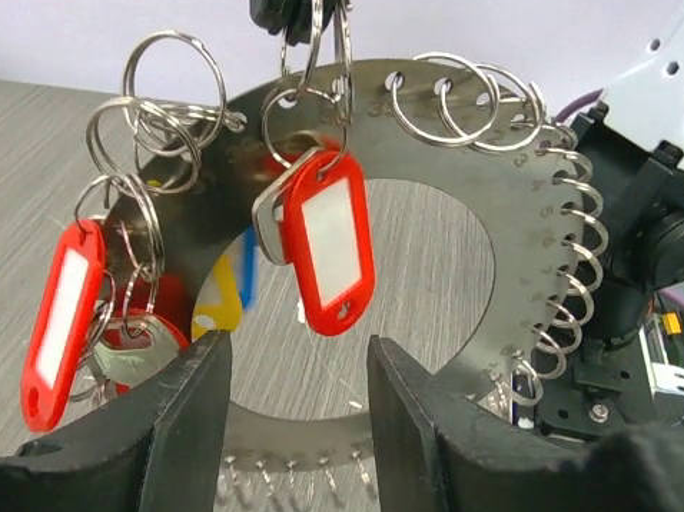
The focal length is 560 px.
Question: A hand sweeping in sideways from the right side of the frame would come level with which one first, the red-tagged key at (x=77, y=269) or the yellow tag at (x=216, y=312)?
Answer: the yellow tag

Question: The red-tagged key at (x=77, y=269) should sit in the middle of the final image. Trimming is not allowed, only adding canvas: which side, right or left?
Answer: left

